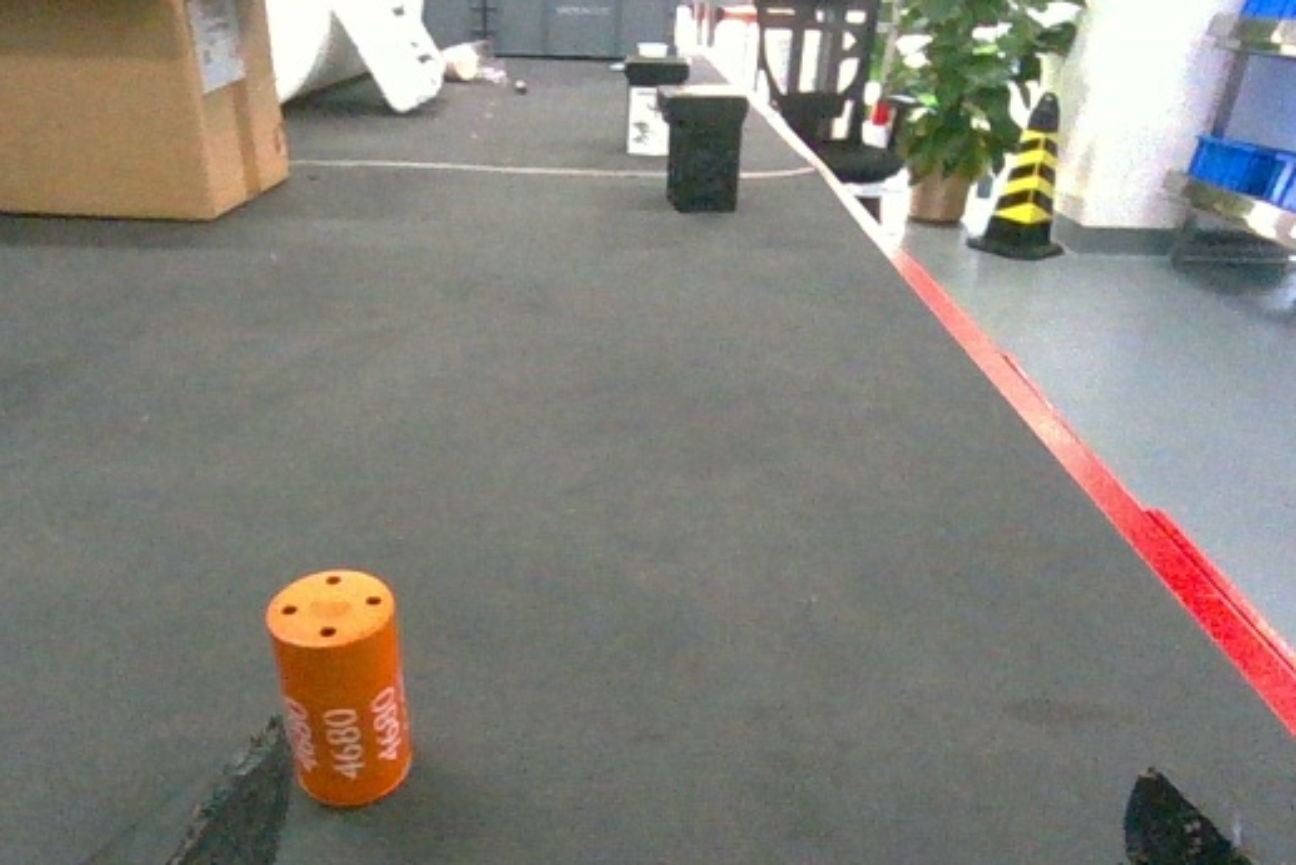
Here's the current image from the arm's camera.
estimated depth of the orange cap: 13.8 in
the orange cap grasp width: 1.7 in
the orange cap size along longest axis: 3.5 in
